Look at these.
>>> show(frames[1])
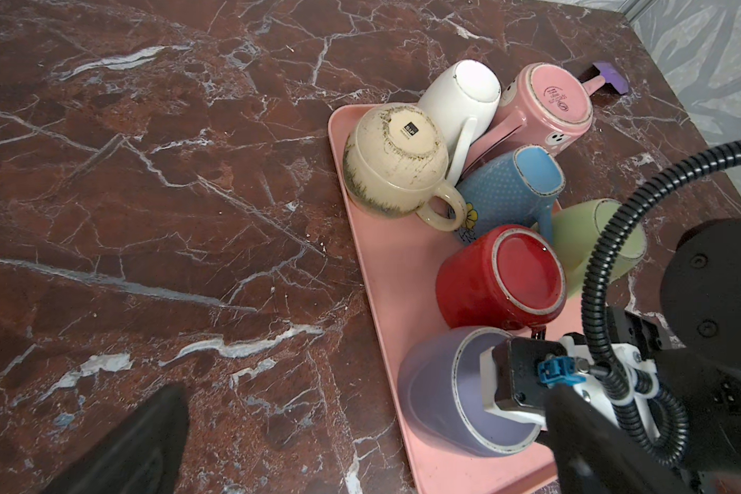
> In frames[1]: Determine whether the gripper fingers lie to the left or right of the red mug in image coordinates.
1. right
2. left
2.
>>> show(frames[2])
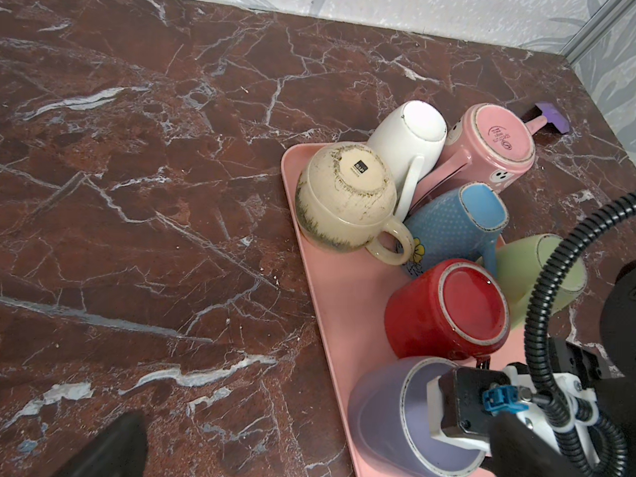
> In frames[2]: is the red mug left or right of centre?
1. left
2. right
2.
